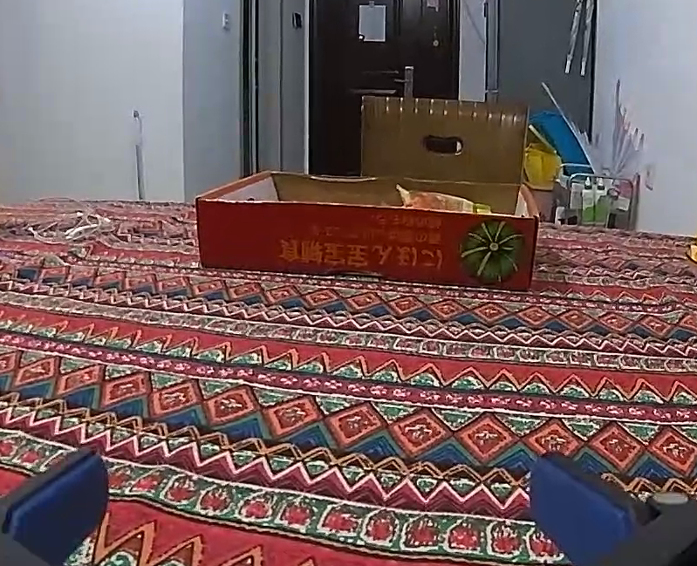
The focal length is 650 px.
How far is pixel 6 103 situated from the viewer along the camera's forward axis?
3.141 metres

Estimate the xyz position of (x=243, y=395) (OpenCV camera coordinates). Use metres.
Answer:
(-0.061, 0.066, 0.374)

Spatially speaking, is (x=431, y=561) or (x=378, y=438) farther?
(x=378, y=438)

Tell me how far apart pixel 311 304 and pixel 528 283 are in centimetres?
20.0

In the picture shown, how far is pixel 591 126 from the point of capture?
121.81 inches

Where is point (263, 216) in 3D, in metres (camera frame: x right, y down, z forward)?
(-0.080, -0.063, 0.611)

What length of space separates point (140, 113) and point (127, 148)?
7.59 inches

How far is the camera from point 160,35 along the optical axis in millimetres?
2915

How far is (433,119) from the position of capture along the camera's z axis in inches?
58.84

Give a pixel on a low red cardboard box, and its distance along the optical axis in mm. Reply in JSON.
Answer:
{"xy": [368, 234], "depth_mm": 596}

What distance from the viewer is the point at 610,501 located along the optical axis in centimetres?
9.7

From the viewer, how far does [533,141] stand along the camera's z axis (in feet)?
9.705

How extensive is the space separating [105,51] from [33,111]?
546mm

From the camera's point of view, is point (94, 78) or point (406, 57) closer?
point (94, 78)

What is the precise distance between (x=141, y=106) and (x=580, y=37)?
2.227 meters

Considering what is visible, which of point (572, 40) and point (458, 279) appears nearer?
point (458, 279)

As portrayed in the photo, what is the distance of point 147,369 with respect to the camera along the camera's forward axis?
403mm

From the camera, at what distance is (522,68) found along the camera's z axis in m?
3.095
